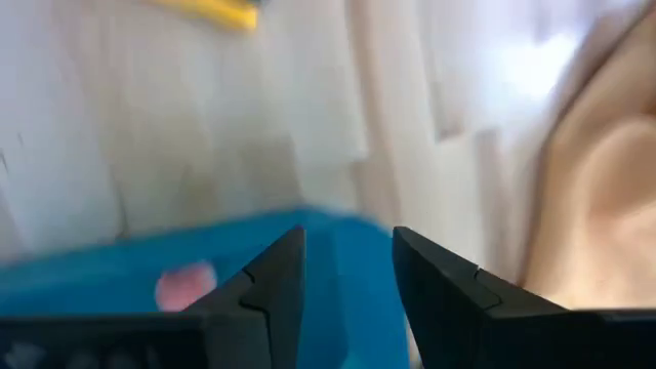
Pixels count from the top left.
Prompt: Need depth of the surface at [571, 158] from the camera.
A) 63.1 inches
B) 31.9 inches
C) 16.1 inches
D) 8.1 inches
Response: D

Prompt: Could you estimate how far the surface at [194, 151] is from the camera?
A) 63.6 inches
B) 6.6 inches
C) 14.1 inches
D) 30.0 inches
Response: B

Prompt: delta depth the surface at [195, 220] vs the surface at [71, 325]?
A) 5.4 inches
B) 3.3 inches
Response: A

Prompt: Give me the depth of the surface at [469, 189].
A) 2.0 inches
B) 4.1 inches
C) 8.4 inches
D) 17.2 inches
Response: C

